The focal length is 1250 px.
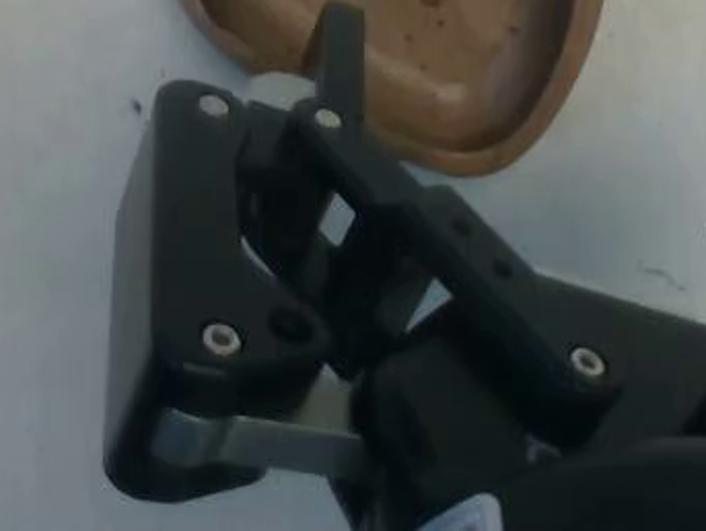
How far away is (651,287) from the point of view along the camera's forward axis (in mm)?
344

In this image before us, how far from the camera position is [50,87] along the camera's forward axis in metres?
0.309

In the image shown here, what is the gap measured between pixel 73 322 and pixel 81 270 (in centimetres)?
1.7

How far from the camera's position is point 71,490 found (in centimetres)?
37.4

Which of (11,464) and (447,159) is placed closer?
(447,159)

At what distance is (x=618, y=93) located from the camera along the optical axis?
314 millimetres

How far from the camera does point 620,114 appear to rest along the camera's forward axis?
31.7 cm

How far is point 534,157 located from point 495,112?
1.14 inches

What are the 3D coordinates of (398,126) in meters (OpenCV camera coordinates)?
(0.011, -0.033, 0.296)

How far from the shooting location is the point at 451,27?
0.292 metres

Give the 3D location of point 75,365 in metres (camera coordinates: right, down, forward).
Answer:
(-0.077, 0.028, 0.351)

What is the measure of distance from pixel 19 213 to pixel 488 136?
12.3cm

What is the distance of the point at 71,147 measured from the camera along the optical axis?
1.039 ft

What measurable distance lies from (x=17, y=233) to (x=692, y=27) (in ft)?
0.587

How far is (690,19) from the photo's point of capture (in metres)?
0.305

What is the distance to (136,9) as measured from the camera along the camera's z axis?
0.299 m

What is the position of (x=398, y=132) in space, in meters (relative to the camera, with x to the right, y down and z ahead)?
(0.011, -0.031, 0.295)

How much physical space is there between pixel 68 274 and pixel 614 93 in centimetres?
15.0

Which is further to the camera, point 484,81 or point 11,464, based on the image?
point 11,464

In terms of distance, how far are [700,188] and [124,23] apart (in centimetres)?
15.3
